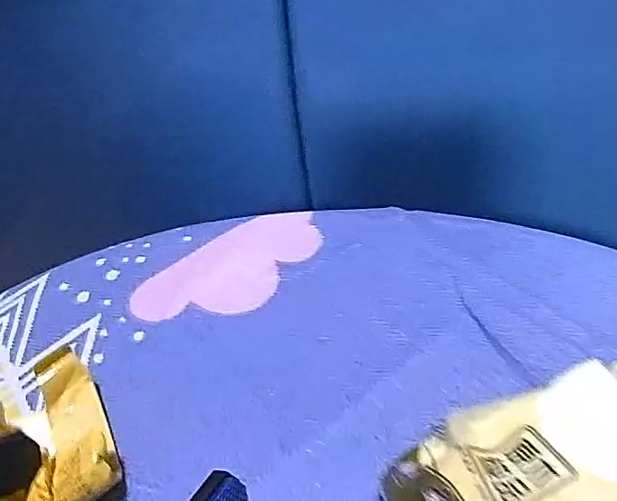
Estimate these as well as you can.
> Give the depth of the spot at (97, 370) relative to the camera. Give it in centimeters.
It's about 19.3cm away.
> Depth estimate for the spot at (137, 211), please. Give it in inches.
The camera is 13.4in from the spot at (137, 211).
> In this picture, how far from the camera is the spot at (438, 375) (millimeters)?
Roughly 169mm.
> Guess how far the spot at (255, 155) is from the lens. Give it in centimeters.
I'd estimate 30.0cm.
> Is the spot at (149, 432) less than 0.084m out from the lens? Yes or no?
no
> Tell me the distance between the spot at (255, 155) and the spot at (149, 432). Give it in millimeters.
My estimate is 171mm.
